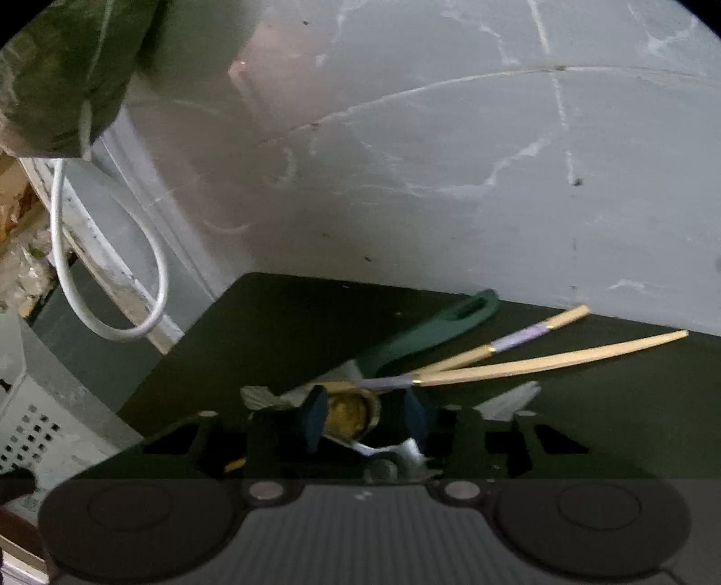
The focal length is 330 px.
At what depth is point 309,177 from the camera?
226 mm

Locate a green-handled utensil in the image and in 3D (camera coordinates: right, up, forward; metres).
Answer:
(433,330), at (0.043, -0.013, 0.205)

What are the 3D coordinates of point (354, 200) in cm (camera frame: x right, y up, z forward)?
(-0.7, 7.6, 21.9)

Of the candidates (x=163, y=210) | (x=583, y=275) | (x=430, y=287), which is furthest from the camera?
(x=163, y=210)

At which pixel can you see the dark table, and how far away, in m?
(253, 323), 0.305 m

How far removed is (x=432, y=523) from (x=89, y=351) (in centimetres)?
93.5

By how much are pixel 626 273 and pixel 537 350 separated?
68 mm

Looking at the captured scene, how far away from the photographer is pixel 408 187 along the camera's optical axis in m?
0.188

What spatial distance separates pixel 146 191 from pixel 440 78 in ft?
1.572

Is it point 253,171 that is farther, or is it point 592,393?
point 253,171

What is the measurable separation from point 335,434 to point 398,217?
138 millimetres

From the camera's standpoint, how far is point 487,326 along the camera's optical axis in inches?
7.81

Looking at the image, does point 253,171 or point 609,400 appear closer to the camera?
point 609,400

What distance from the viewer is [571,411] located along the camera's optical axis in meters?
0.137

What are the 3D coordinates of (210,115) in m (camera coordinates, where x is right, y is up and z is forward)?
(-0.131, 0.164, 0.224)

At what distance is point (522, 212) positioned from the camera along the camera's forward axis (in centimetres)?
15.7

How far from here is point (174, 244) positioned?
496mm

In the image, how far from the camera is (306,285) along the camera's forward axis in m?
0.316

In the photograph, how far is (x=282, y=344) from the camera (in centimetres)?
26.3
